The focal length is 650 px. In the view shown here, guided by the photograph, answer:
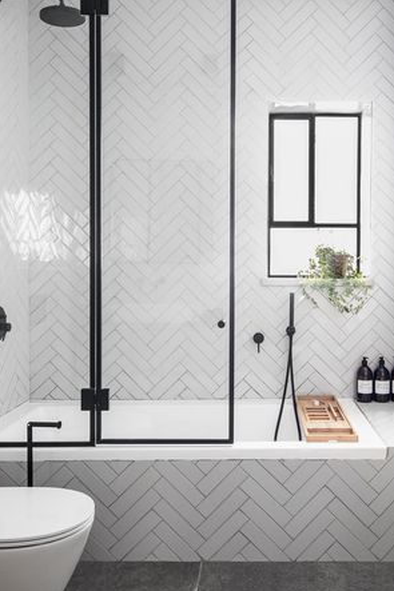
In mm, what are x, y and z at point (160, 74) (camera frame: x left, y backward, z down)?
(150, -2723, -939)

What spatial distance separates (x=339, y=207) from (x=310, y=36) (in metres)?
0.95

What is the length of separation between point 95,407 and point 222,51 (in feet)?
5.29

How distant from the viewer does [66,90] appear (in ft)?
9.10

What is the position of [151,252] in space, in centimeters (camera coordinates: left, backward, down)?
(19, -276, -18)

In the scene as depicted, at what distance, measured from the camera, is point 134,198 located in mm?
2769

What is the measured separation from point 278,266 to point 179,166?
109 centimetres

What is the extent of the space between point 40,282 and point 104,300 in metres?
0.28

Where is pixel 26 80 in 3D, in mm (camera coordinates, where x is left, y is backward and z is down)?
(716, -2773, -911)

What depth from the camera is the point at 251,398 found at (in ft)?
11.5

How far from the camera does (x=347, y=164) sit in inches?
140

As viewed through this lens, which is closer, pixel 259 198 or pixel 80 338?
pixel 80 338

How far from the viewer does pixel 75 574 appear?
2720 mm

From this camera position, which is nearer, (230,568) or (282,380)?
(230,568)

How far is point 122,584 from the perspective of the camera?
8.60 feet

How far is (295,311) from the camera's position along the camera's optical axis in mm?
3516

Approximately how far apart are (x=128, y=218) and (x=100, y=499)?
1.18 m

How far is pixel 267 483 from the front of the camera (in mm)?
2717

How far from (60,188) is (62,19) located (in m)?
0.70

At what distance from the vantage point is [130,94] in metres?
2.71

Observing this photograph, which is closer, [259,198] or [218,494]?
[218,494]
